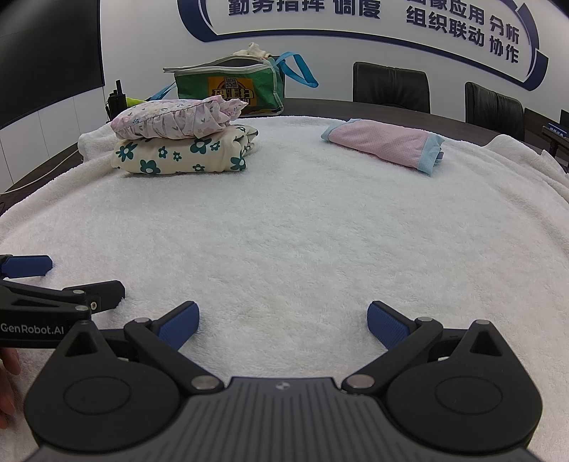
Is it pixel column 439, row 203 or pixel column 420, row 346 that's closer to the camera? Answer in JSON.
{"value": "pixel column 420, row 346"}
Depth estimate for pixel column 346, row 49, please. In m, please. Roughly is fine. Answer in JSON.
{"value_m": 1.91}
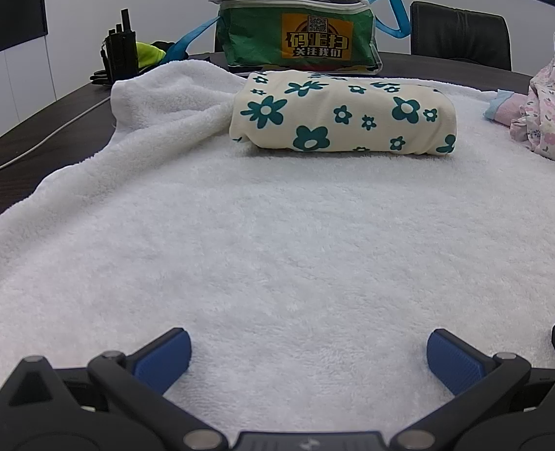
Is it pixel column 388, row 242 or pixel column 354, row 191 that's closer to the camera? Answer in JSON.
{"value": "pixel column 388, row 242"}
Depth estimate for pixel column 348, row 173, please. In m, please. Roughly is fine. Answer in JSON.
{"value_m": 0.27}
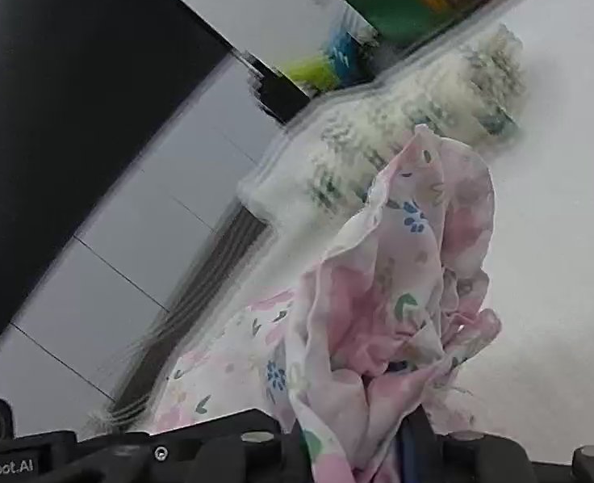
Is it pixel column 276, row 170 or pixel column 123, row 39 that's closer to the camera? Answer in JSON.
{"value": "pixel column 276, row 170"}
Depth estimate for pixel column 420, row 113, please. In m, please. Roughly is fine. Answer in JSON.
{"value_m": 0.40}
